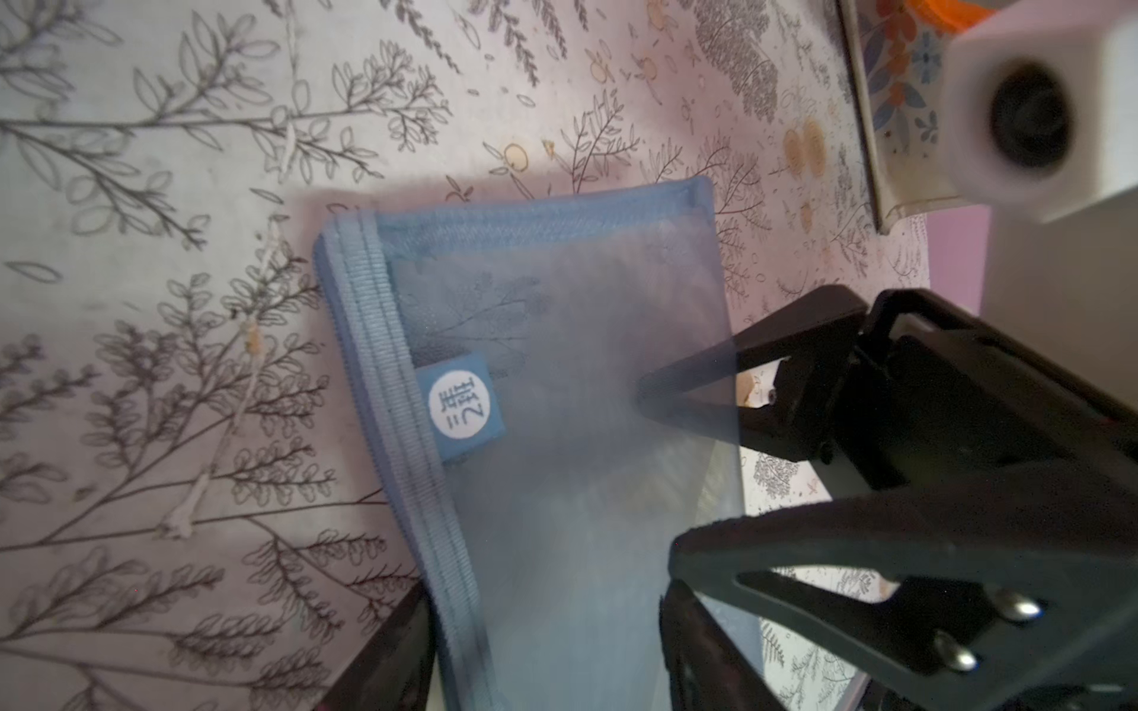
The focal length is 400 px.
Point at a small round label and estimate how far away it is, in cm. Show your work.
Position in the image: (462, 407)
Endpoints: (459, 370), (459, 438)
Span in the image = 438 − 370 = 68 px
Actual span ≈ 1.7 cm
Distance from the camera = focal length × actual span ÷ span in the image = 400 × 1.7 ÷ 68 = 10.0 cm
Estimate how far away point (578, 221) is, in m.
0.13
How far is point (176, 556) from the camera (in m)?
0.07
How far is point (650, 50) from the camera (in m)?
0.17
